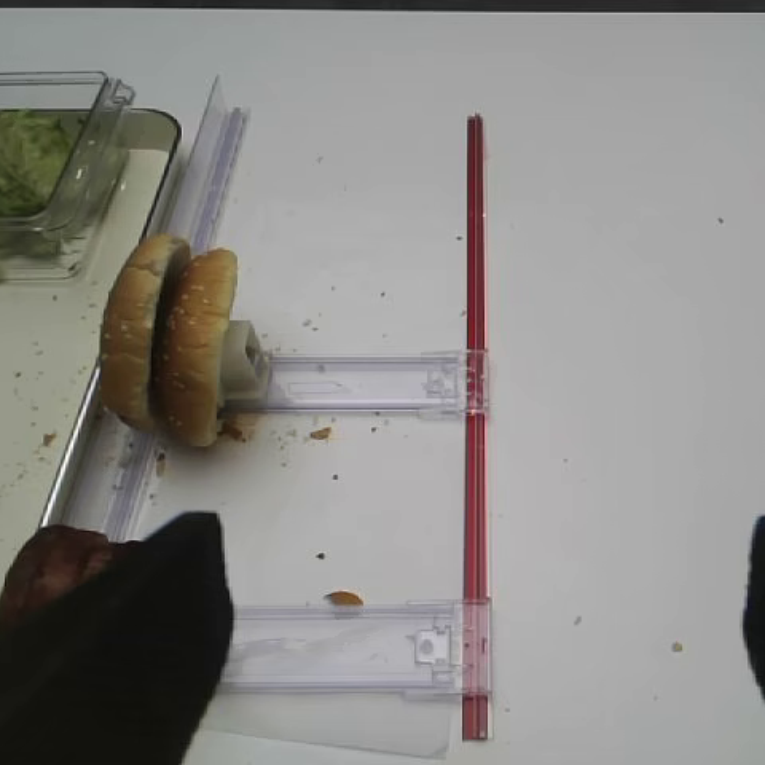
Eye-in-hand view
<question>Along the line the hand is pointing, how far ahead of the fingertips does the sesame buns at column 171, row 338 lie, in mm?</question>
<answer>212 millimeters</answer>
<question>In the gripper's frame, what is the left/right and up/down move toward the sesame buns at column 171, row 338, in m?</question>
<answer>0.132 meters to the left, 0.039 meters down</answer>
